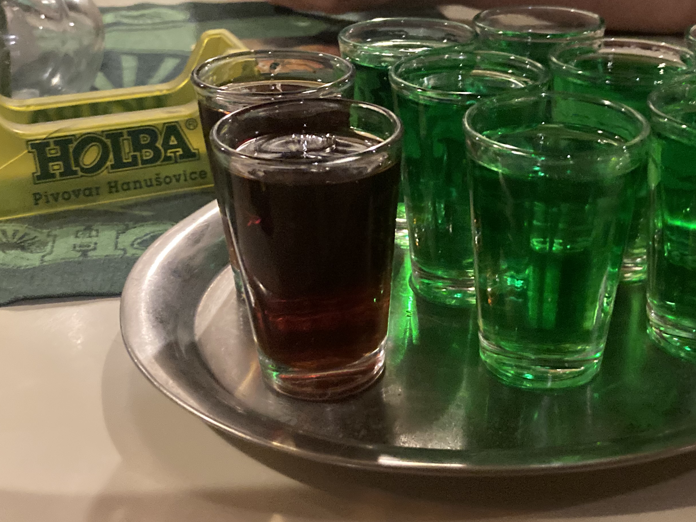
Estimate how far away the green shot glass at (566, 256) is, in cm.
23.8
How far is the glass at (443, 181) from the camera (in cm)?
27.5
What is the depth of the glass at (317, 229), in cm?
23.3
